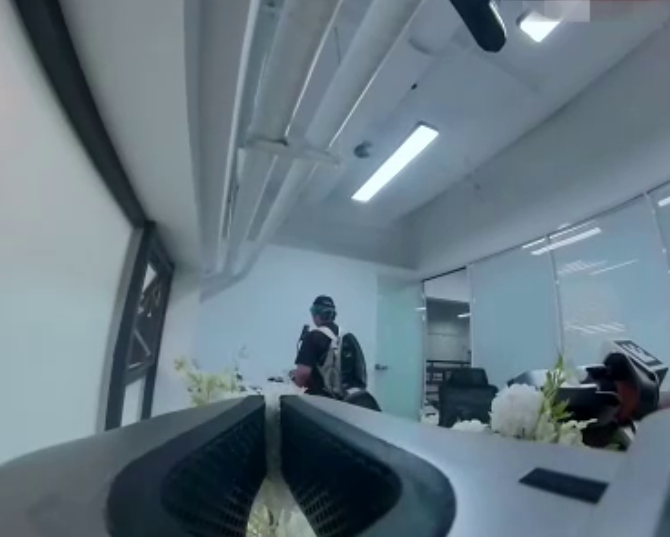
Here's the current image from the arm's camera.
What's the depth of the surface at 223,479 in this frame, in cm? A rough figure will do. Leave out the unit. 7
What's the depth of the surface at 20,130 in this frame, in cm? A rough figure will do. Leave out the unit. 32
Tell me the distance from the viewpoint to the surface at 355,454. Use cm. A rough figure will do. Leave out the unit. 7
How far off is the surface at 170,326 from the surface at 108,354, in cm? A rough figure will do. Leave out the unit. 90
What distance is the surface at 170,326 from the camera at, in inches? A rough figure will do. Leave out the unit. 72
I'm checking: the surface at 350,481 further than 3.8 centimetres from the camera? yes
